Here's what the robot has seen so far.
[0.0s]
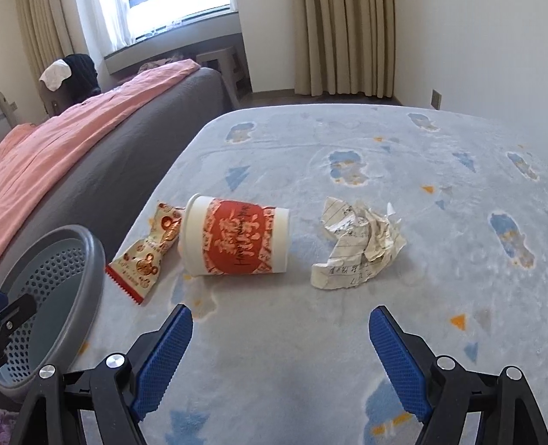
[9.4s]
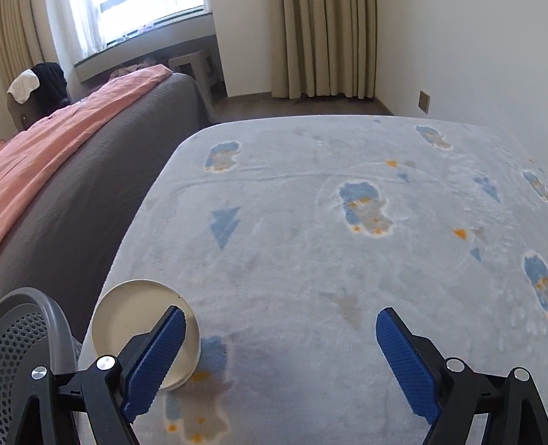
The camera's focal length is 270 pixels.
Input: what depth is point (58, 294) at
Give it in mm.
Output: Roughly 332 millimeters from the viewpoint.
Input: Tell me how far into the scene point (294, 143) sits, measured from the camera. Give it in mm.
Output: It's 374 millimeters away.
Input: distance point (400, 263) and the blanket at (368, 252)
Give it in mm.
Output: Estimated: 31 millimeters.
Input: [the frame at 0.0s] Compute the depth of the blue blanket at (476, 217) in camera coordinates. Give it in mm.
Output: About 237 millimeters from the camera.
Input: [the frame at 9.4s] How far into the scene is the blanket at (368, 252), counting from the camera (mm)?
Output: Close to 222 millimeters.
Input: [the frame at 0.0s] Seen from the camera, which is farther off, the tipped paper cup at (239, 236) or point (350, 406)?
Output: The tipped paper cup at (239, 236) is further away.
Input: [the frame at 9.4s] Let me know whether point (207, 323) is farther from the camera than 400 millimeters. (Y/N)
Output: N
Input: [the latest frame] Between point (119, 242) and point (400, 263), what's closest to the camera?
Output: Going with point (400, 263).
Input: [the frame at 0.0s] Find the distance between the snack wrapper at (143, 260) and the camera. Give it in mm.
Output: Maybe 231 millimeters.
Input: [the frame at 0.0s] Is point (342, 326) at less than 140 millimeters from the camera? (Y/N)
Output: N
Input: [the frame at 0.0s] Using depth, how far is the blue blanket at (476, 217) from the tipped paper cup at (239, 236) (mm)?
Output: About 260 millimeters, straight-line.
